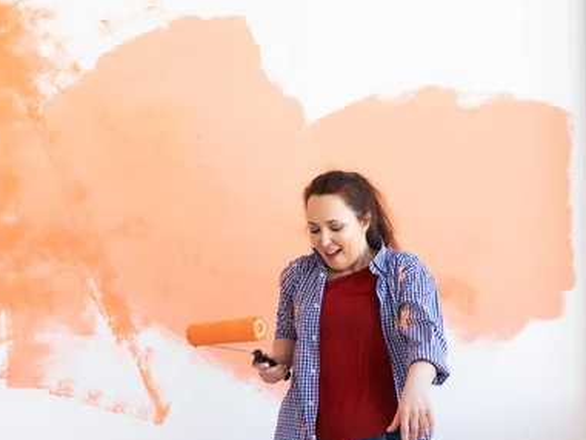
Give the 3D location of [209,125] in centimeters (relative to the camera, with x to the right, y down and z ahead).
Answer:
(-22, -25, 271)

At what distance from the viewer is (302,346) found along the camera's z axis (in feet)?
6.88

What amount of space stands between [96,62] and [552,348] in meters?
1.47

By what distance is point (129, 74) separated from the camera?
2.68 meters

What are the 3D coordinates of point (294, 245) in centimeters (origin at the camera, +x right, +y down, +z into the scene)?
(0, 7, 273)

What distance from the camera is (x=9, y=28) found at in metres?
2.64

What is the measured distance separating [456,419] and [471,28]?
1.08 metres

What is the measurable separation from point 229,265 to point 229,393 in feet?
1.12

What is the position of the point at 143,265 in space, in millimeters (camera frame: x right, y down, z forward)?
(-395, 120, 2660)

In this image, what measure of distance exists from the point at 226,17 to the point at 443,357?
1.18 meters

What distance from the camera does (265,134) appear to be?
2.73 meters

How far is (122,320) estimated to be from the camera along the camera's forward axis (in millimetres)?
2637

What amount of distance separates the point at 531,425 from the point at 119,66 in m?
1.49

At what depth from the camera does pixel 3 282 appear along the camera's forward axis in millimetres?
2587

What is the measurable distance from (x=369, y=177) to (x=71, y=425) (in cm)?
103

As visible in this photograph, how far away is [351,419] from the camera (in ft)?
6.68

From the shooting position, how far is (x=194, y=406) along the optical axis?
2648 mm

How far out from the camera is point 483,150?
2.81 m
